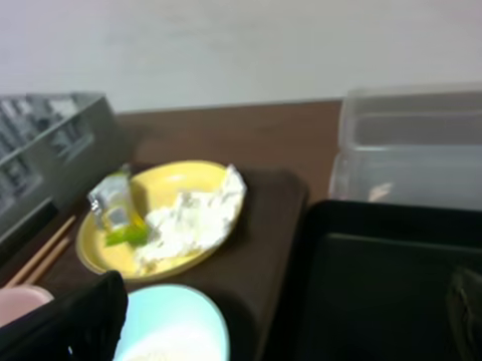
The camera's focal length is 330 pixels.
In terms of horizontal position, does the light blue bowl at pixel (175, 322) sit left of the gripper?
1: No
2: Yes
2

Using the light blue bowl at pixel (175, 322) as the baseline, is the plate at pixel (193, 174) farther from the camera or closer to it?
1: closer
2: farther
2

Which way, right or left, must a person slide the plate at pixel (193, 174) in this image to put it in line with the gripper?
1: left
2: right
2

